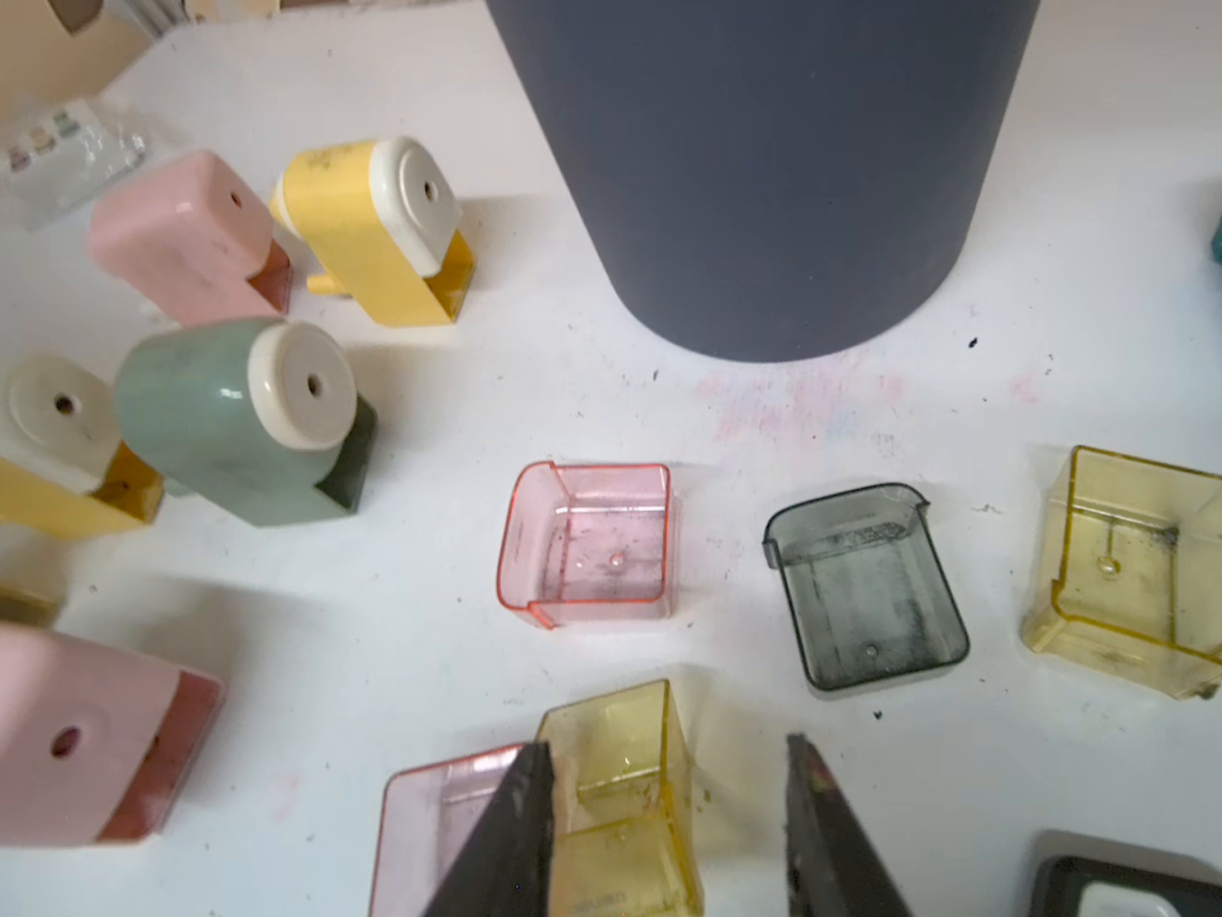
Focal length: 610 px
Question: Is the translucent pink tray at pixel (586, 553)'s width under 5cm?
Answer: nope

